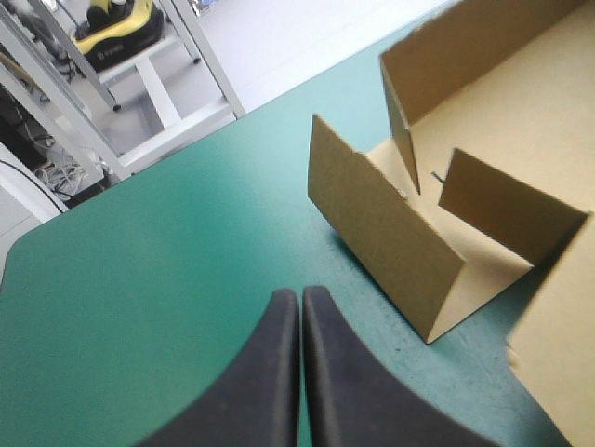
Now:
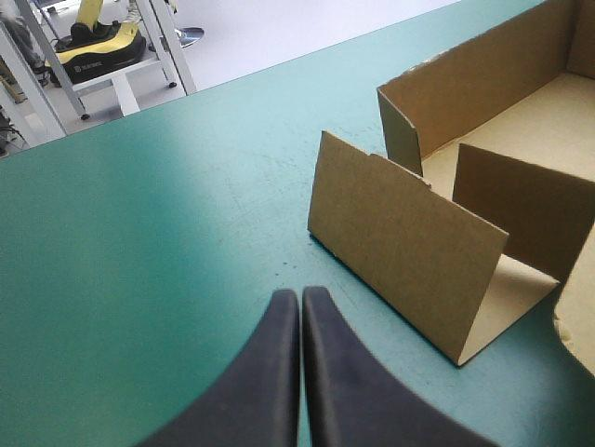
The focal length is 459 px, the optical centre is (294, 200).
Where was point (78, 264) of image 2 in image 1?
[137, 369]
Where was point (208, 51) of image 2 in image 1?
[227, 17]
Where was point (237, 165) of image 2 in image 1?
[289, 222]
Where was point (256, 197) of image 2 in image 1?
[318, 271]
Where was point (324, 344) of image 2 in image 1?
on the gripper
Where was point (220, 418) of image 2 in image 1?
on the gripper
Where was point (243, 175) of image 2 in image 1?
[298, 237]
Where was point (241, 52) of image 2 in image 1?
[261, 13]
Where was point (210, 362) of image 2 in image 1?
out of view
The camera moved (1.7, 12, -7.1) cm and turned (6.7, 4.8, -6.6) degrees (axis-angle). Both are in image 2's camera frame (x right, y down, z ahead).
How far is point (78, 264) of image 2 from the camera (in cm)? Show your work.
Same point in image 1: (137, 369)
Lens distortion: small
Without the rotation = (137, 369) rotated by (-6.7, -4.8, 6.6) degrees = (60, 417)
Disparity in y = 417 - 264 = 153 px
Pixels from centre = 417 - 200 = 217 px
Depth = (focal length * move down - pixels from centre * move ahead) / disparity = (459 * 12 - 217 * (-7.1)) / 153 = (5508 - (-1540.7)) / 153 = 7048.7 / 153 = 46.1 cm
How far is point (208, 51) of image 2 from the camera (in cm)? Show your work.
Same point in image 1: (227, 17)
Lens distortion: small
Without the rotation = (227, 17) rotated by (-6.7, -4.8, 6.6) degrees = (209, 66)
Disparity in y = 66 - 51 = 15 px
Pixels from centre = 66 - 200 = -134 px
Depth = (focal length * move down - pixels from centre * move ahead) / disparity = (459 * 12 - (-134) * (-7.1)) / 15 = (5508 - 951.4) / 15 = 4556.6 / 15 = 303.8 cm
